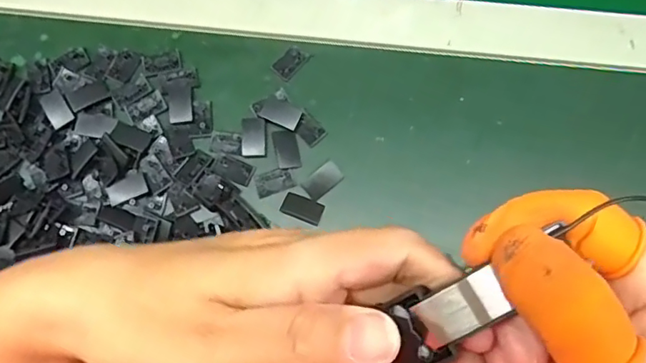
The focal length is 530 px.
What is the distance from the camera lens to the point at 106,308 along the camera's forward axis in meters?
0.173

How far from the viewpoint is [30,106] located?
359 millimetres

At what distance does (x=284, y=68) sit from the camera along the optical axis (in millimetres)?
365

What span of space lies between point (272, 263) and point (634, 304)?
0.110 m

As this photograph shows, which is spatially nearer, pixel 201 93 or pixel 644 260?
pixel 644 260

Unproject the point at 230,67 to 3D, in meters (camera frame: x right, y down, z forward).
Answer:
(-0.064, -0.079, 0.368)

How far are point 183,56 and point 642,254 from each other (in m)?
0.303

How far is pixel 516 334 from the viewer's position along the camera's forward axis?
0.165 meters

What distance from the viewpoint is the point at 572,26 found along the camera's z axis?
367 millimetres

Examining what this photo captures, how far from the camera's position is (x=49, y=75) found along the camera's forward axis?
365 mm

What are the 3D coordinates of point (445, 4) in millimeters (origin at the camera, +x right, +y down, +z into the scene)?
(85, -122, 369)

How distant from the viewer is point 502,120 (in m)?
0.354

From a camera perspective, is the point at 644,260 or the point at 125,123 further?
the point at 125,123

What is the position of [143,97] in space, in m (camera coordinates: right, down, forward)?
(-0.121, -0.057, 0.361)

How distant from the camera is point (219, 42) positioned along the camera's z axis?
1.226 feet

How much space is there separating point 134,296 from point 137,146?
0.198m

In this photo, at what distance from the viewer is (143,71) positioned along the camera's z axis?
0.366 meters

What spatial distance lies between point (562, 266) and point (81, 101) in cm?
32.0

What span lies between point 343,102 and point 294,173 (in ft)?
0.198

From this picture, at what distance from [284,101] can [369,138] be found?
0.062 metres

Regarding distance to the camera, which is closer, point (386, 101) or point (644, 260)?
point (644, 260)
